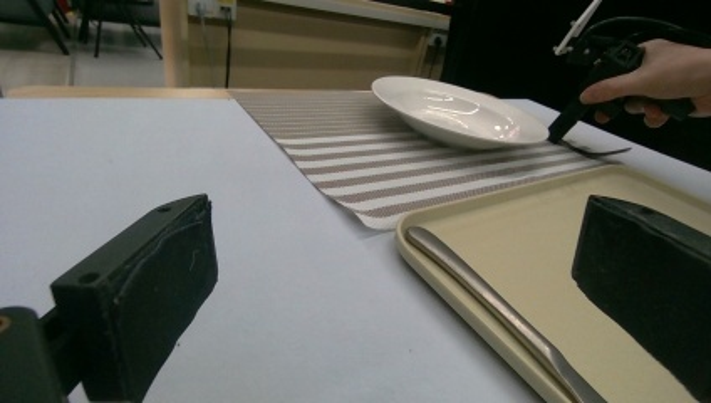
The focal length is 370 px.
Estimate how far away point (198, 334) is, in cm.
15.6
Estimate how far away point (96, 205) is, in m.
0.213
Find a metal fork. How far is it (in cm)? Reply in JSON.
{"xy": [601, 151], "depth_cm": 52.3}
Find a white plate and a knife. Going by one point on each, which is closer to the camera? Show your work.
White plate: at (456, 115), depth ≈ 49.7 cm
Knife: at (493, 294), depth ≈ 20.1 cm
Comparison: 20.1 < 49.7
Closer: knife
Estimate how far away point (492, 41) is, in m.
1.441
